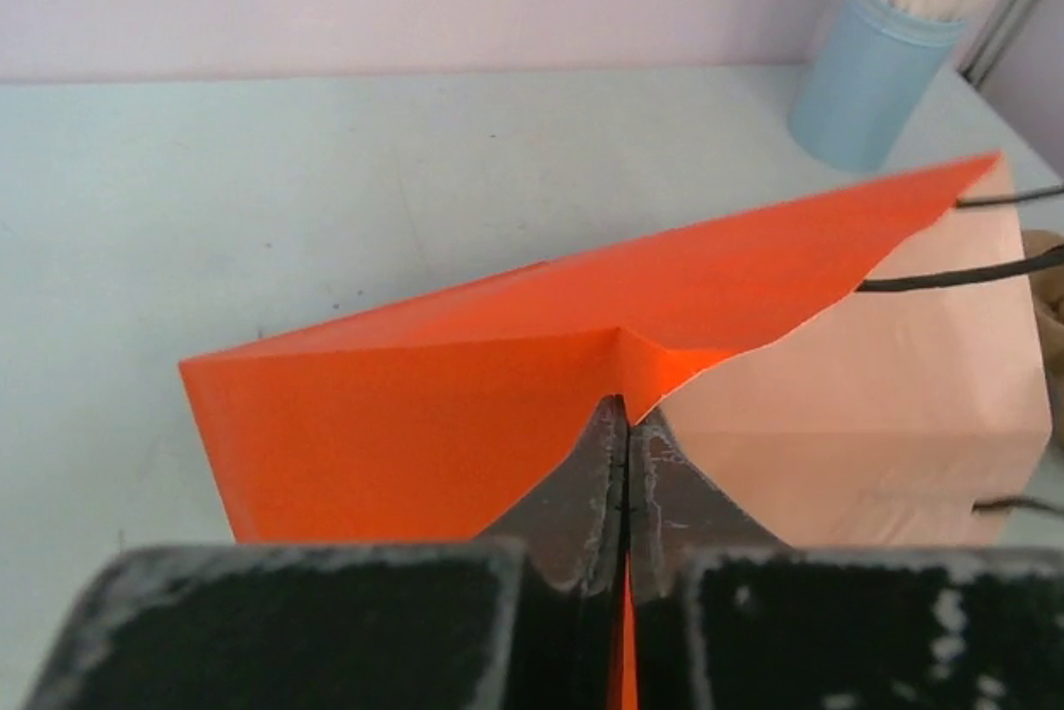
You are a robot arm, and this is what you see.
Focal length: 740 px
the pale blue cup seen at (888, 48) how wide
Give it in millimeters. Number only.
97
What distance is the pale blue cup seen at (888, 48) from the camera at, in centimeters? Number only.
61
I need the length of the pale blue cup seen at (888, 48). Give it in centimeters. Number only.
15
